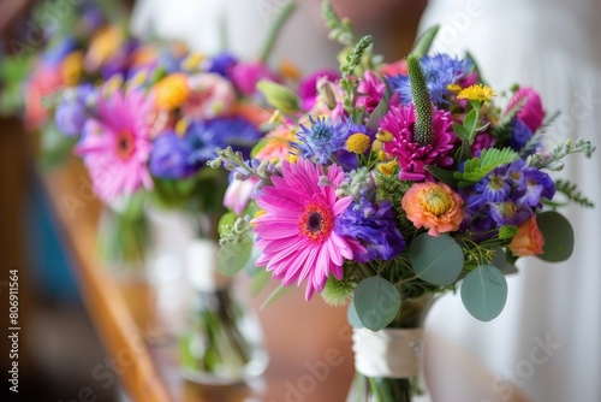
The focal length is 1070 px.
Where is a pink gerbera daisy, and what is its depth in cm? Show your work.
Pixel: (303, 226)
Edge pixels: (299, 159), (307, 299)
Size in pixels = √((307 - 299)² + (299 - 159)²) = 140 px
Physical size ≈ 10.0 cm
Distance = focal length × physical size / size in pixels = 1070 × 10.0 / 140 = 76.4 cm
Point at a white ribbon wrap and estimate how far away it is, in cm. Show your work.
Pixel: (387, 352)
Edge pixels: (352, 349), (420, 353)
Size in pixels = √((420 - 352)² + (353 - 349)²) = 68 px
Physical size ≈ 5.5 cm
Distance = focal length × physical size / size in pixels = 1070 × 5.5 / 68 = 86.5 cm
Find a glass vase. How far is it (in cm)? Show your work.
Pixel: (218, 326)
Edge pixels: (198, 240), (231, 384)
Size in pixels = √((231 - 198)² + (384 - 240)²) = 148 px
Physical size ≈ 16.6 cm
Distance = focal length × physical size / size in pixels = 1070 × 16.6 / 148 = 120.0 cm
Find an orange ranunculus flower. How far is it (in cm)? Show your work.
Pixel: (433, 207)
Edge pixels: (404, 195), (462, 219)
Size in pixels = √((462 - 404)² + (219 - 195)²) = 63 px
Physical size ≈ 4.4 cm
Distance = focal length × physical size / size in pixels = 1070 × 4.4 / 63 = 74.7 cm
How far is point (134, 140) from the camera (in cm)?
110.3
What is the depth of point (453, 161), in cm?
78.8
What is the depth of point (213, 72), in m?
1.156
